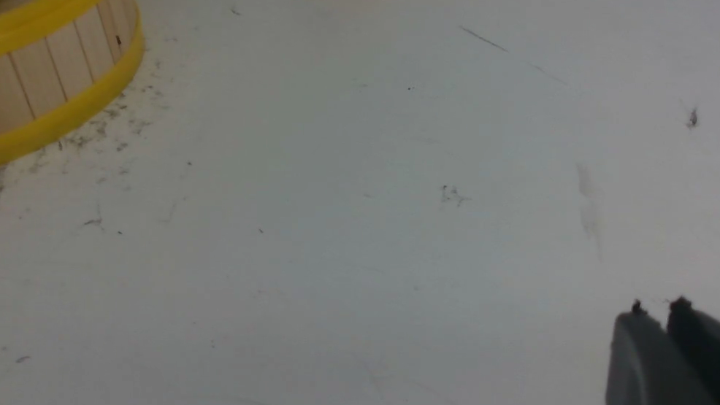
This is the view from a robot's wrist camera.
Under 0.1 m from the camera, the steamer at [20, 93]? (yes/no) No
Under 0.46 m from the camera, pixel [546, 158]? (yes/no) Yes
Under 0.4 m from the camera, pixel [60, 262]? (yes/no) Yes
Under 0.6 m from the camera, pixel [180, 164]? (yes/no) Yes
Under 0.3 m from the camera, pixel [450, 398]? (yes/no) Yes
